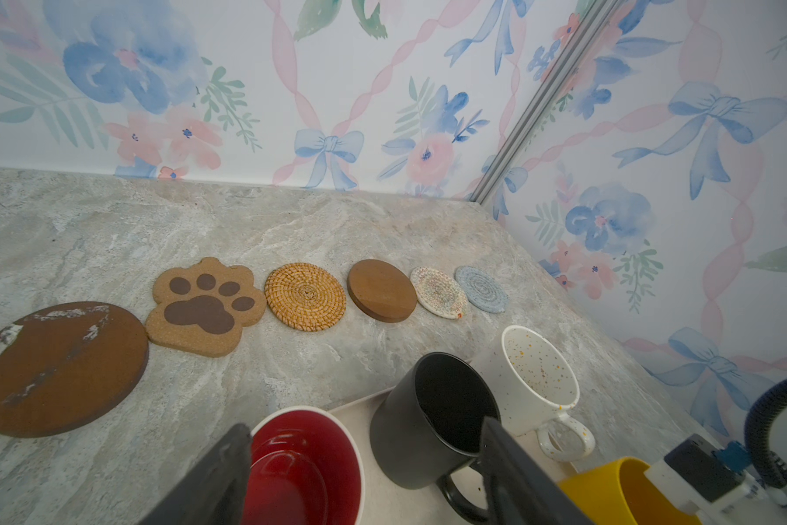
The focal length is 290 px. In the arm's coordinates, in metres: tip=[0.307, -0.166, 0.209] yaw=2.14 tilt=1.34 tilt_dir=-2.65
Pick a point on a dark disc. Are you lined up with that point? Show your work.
Dark disc: pixel (57, 368)
Going straight down, the gripper lands: below the image
Error right in the image: about -0.193 m
Error up in the image: about 0.094 m
Image right, in the arm's axes = (cos(yaw), sin(yaw)) = (cos(2.14), sin(2.14)) = (-0.539, 0.842)
Image up, in the arm's axes = (-sin(yaw), cos(yaw)) = (-0.842, -0.539)
Move = error right * image right + error up * image up = -0.193 * (-0.539, 0.842) + 0.094 * (-0.842, -0.539) = (0.025, -0.213) m
Target = tip + move = (0.307, -0.166) + (0.025, -0.213) = (0.332, -0.379) m
Length of the move = sqrt(0.025^2 + (-0.213)^2) = 0.214 m
Lined up (within 0.02 m)? 0.214 >= 0.02, so no
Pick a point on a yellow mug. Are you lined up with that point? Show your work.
Yellow mug: pixel (601, 495)
Going straight down, the gripper lands: below the image
Error right in the image: about 0.262 m
Error up in the image: about 0.032 m
Image right, in the arm's axes = (cos(yaw), sin(yaw)) = (cos(2.14), sin(2.14)) = (-0.539, 0.842)
Image up, in the arm's axes = (-sin(yaw), cos(yaw)) = (-0.842, -0.539)
Move = error right * image right + error up * image up = 0.262 * (-0.539, 0.842) + 0.032 * (-0.842, -0.539) = (-0.168, 0.203) m
Target = tip + move = (0.307, -0.166) + (-0.168, 0.203) = (0.139, 0.037) m
Length of the move = sqrt((-0.168)^2 + 0.203^2) = 0.264 m
Lined up (within 0.02 m)? 0.264 >= 0.02, so no
